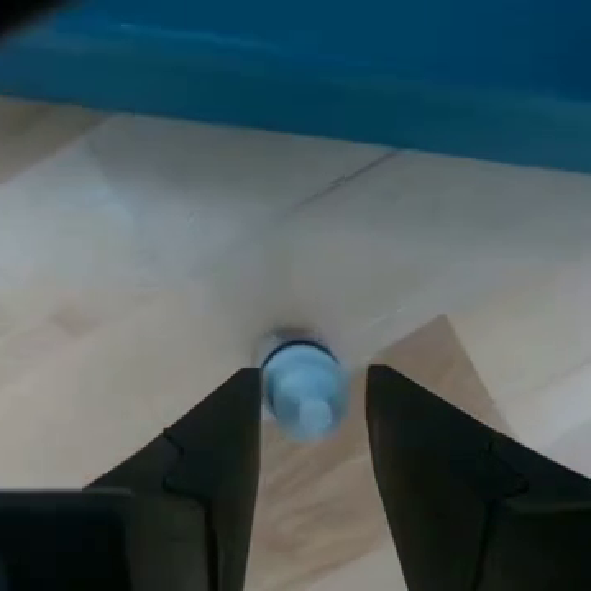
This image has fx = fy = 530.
[INFO] shift to point the jaws at the small bottle located at (304, 391): Left 0.3 centimeters, up 0.4 centimeters.
